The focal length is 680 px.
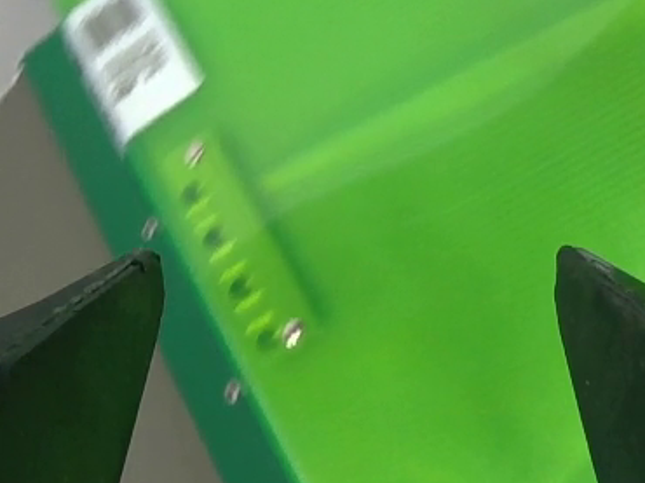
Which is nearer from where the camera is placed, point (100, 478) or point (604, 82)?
point (100, 478)

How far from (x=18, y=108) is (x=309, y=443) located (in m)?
0.315

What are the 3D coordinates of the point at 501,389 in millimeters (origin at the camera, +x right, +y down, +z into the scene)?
(66, 54, 255)

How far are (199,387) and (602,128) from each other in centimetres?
21.0

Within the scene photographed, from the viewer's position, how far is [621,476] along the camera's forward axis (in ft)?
0.373

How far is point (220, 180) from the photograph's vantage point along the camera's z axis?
295mm

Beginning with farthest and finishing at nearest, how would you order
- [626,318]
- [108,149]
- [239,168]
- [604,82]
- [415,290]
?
[108,149]
[239,168]
[415,290]
[604,82]
[626,318]

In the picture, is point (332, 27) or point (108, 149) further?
point (108, 149)

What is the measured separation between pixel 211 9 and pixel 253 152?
2.68 inches

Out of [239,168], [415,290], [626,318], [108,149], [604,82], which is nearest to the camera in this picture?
[626,318]

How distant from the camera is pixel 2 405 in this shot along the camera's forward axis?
89 millimetres

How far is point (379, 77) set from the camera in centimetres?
27.3

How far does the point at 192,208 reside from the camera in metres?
0.300

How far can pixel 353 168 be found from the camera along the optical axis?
276mm

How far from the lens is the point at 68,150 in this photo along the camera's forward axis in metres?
0.353

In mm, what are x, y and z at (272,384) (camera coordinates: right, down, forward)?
(-20, 58, 287)

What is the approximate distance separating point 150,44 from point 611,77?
0.646 feet

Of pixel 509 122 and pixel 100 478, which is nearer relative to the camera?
pixel 100 478

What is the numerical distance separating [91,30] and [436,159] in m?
0.175

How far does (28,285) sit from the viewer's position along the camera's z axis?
463 millimetres

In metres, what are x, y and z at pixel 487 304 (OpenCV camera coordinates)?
(0.062, 0.023, 0.257)

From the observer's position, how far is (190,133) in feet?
0.982

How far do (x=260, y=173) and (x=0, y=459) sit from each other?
0.683ft
